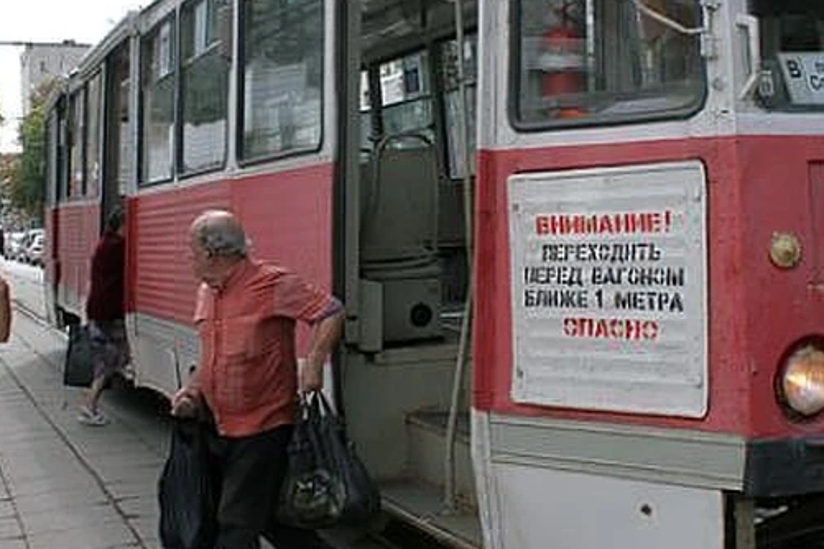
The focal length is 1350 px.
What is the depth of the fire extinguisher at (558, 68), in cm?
451.2
